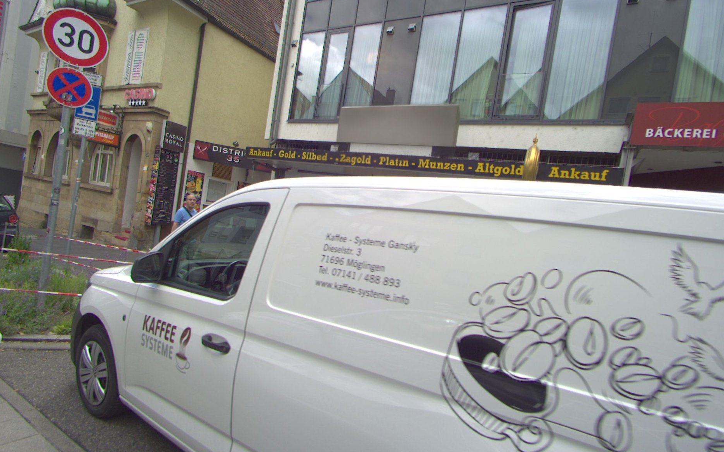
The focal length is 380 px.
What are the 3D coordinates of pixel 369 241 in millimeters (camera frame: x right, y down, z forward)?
(29, 56, 1439)

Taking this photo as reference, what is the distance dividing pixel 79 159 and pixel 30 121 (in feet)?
26.2

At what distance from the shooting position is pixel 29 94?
717 inches

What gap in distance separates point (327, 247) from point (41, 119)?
19.1 meters

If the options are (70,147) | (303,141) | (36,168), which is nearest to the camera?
(303,141)

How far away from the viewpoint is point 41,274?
5.06 m

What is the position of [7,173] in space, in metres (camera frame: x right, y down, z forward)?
(-19.37, -2.76, 20.96)

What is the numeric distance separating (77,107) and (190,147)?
8535 mm

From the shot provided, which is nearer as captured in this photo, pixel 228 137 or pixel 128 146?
pixel 128 146

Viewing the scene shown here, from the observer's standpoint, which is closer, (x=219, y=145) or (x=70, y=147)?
(x=219, y=145)

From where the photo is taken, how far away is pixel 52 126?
48.9ft

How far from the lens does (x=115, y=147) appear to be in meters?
12.1

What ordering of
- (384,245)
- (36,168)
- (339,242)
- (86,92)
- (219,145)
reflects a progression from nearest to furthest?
(384,245) → (339,242) → (86,92) → (219,145) → (36,168)

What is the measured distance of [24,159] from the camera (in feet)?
56.8

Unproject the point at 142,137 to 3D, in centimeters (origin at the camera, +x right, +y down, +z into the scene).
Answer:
(-661, -256, 1160)

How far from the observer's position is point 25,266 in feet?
19.9

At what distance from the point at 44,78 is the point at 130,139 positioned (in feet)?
30.0

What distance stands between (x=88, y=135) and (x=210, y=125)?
18.8 feet

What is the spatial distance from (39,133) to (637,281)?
2021 centimetres

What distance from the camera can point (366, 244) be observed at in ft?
5.30

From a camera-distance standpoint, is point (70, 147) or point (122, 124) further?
point (70, 147)

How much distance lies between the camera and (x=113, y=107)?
12.7 m

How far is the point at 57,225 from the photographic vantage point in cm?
1407
